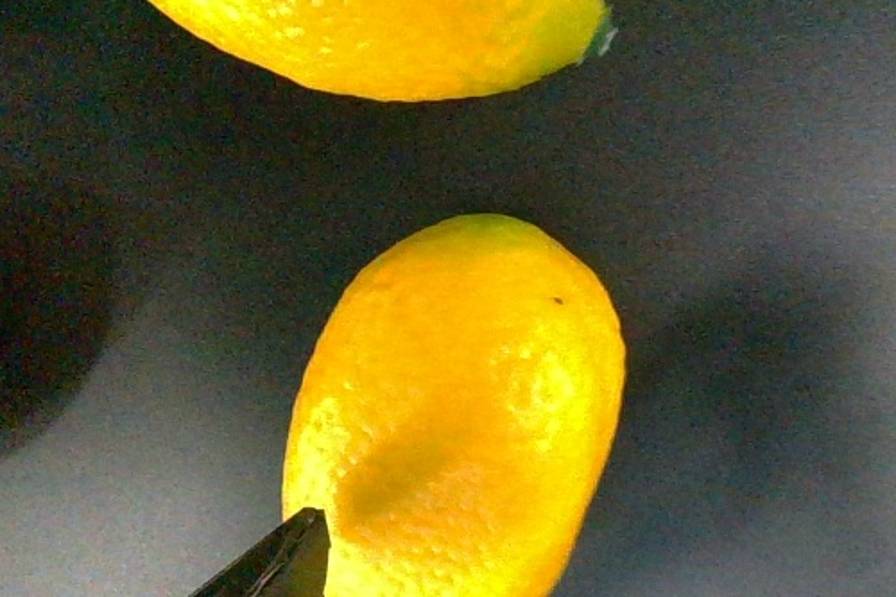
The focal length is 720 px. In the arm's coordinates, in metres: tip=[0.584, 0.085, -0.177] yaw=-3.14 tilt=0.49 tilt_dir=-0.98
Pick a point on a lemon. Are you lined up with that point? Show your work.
Lemon: pixel (457, 432)
Where the gripper would land: (664, 453)
Error right in the image ~ -0.024 m
Error up in the image ~ 0.013 m
Image right, in the arm's axes = (cos(yaw), sin(yaw)) = (cos(-3.14), sin(-3.14)) = (-1.000, -0.002)
Image up, in the arm's axes = (-sin(yaw), cos(yaw)) = (0.002, -1.000)
Move = error right * image right + error up * image up = -0.024 * (-1.000, -0.002) + 0.013 * (0.002, -1.000) = (0.024, -0.013) m
Goal = tip + move = (0.584, 0.085) + (0.024, -0.013) = (0.608, 0.072) m
Length of the move = sqrt(0.024**2 + (-0.013)**2) = 0.027 m
Lined up (within 0.02 m)? 0.027 >= 0.02, so no
